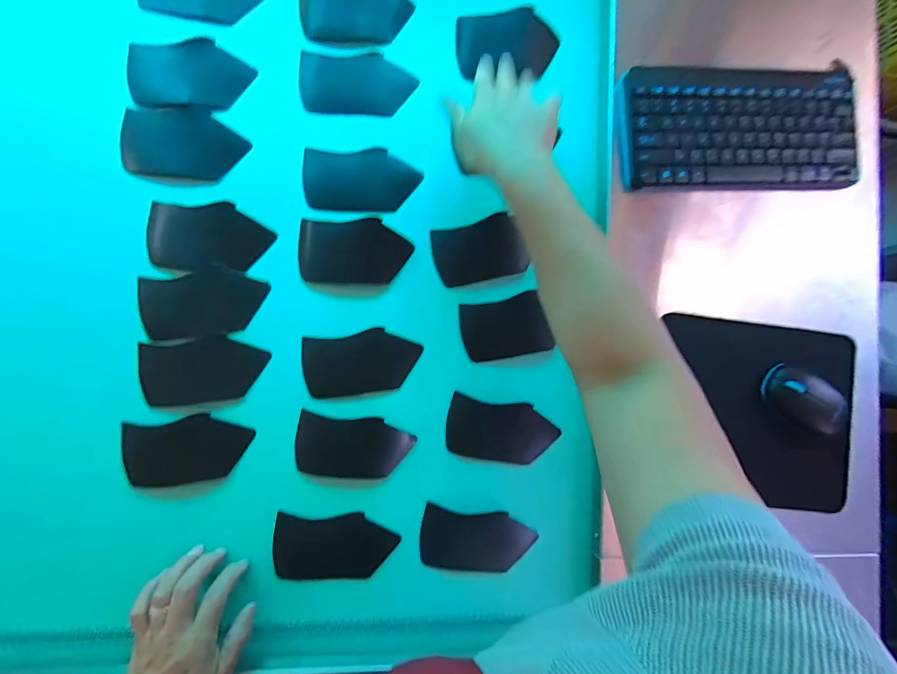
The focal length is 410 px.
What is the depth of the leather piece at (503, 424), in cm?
46.7
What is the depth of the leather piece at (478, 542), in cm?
45.6
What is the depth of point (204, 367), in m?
0.431
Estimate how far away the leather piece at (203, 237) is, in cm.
43.3
